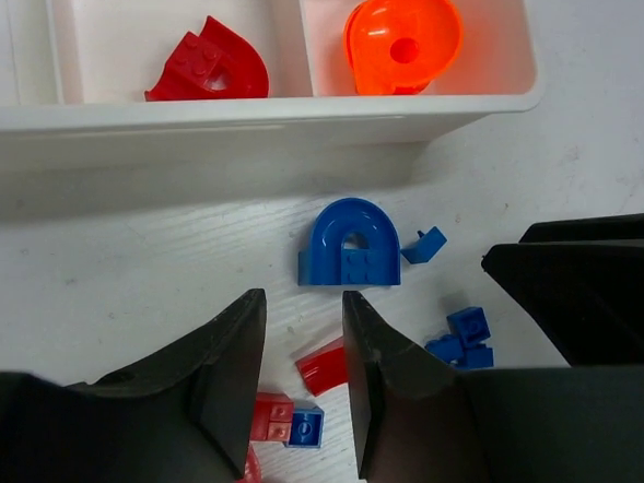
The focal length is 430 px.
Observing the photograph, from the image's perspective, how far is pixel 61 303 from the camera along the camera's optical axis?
0.553 ft

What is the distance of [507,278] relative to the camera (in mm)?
170

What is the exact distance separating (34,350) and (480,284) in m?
0.205

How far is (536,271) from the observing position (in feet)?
0.527

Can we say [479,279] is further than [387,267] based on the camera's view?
Yes

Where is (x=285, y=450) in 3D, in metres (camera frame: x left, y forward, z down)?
(0.016, 0.186, 0.093)

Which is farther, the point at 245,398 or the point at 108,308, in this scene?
the point at 108,308

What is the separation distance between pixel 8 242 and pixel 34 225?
11 millimetres

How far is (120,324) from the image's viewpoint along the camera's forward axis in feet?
0.570

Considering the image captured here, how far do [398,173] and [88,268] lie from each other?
0.485 ft

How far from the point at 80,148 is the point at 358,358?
0.116 meters

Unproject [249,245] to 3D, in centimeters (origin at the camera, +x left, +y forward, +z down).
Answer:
(3.2, 19.2, 0.2)

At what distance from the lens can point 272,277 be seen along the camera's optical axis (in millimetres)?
194

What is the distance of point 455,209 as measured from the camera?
0.225 metres

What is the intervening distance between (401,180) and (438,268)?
0.048 m

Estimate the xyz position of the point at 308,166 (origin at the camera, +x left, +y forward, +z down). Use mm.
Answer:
(6, 204, -35)

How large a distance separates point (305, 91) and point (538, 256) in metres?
0.110

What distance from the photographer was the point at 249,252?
0.629 feet

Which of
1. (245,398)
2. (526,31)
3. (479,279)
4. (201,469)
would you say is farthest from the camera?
(479,279)

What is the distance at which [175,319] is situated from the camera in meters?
0.180

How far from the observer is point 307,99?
0.140 m

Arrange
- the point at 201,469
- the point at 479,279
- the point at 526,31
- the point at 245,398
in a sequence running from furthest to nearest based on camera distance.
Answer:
the point at 479,279 → the point at 526,31 → the point at 245,398 → the point at 201,469

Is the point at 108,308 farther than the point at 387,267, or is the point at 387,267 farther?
the point at 387,267
